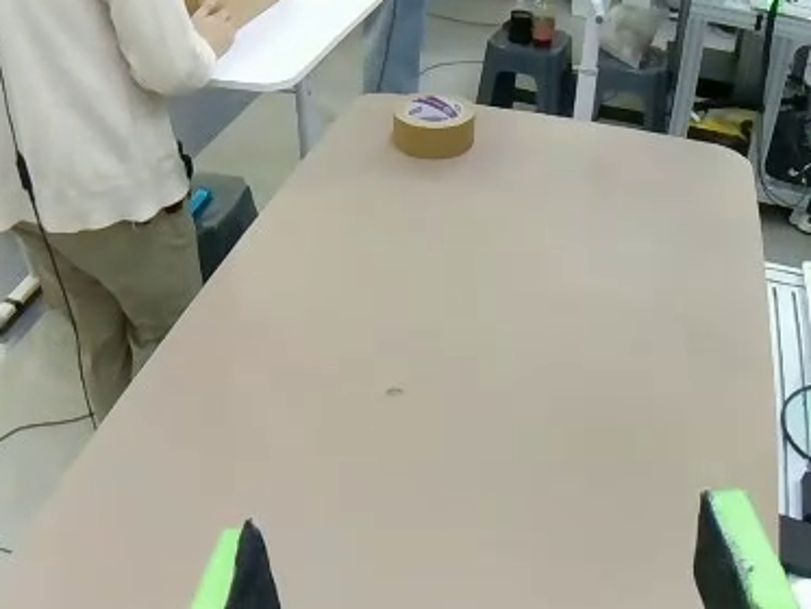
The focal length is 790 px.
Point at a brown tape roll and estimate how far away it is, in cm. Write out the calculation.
Pixel: (431, 125)
Edge pixels: (392, 128), (472, 128)
Span in pixels = 472 - 392 = 80 px
True span ≈ 10.6 cm
Distance from the camera = focal length * true span / span in pixels = 790 * 10.6 / 80 = 104.7 cm
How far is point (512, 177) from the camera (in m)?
0.99
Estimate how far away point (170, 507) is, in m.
0.61
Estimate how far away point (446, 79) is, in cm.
325.5
